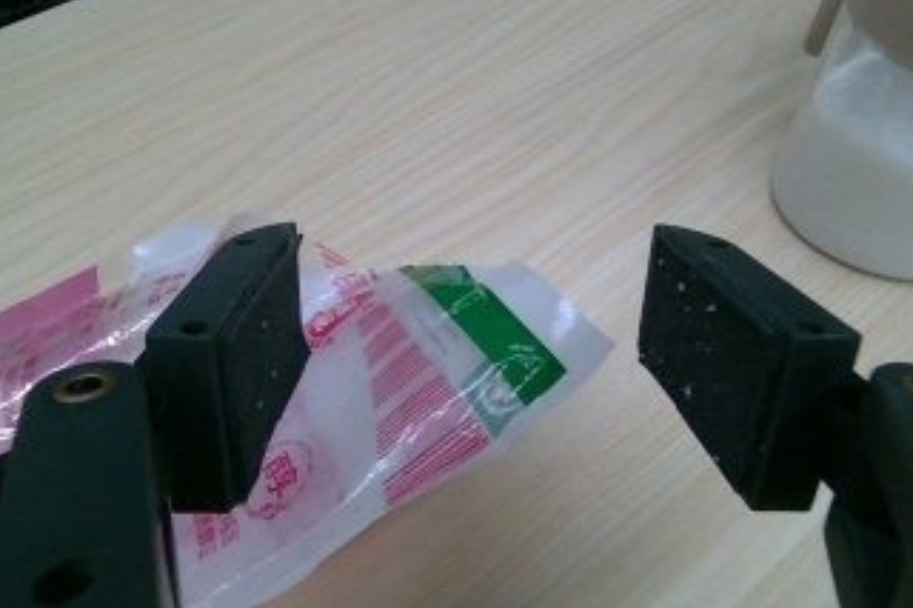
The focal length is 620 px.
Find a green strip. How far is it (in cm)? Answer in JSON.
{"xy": [523, 361], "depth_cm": 14.1}
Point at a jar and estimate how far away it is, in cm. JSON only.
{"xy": [905, 164], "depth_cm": 17.8}
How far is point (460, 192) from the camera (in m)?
0.260
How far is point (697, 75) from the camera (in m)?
0.291
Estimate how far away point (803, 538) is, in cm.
16.5
